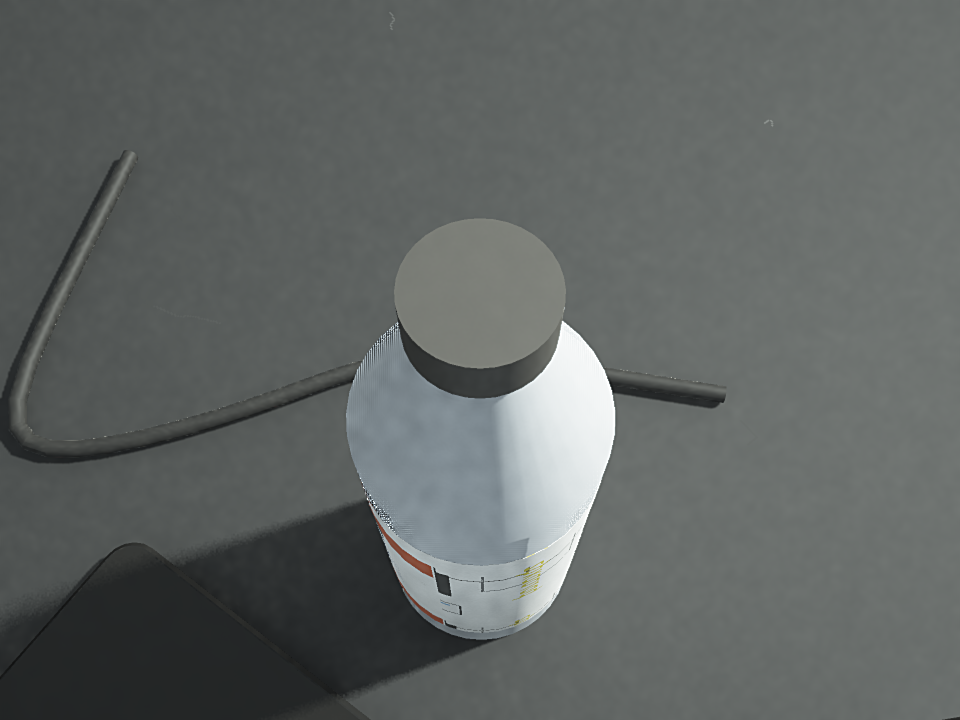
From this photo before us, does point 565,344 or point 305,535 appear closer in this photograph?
point 565,344

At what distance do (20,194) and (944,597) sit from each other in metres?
0.40

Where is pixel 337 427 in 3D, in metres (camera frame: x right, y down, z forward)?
(-0.054, 0.025, 0.352)

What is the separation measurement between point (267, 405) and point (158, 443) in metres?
0.04

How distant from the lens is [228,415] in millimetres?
348

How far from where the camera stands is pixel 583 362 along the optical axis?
0.20 metres

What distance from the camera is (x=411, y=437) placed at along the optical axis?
0.615ft

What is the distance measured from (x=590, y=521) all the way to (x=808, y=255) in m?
0.15

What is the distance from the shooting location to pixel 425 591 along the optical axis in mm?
266

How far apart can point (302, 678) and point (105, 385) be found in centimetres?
13.9

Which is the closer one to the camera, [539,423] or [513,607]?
[539,423]

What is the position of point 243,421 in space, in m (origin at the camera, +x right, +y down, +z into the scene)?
(-0.090, 0.023, 0.353)

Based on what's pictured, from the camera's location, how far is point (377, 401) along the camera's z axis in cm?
19.6

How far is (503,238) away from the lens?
0.548 feet

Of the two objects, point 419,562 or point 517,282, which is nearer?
point 517,282

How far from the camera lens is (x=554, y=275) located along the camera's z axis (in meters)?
0.16

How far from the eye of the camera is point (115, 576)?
0.32 meters
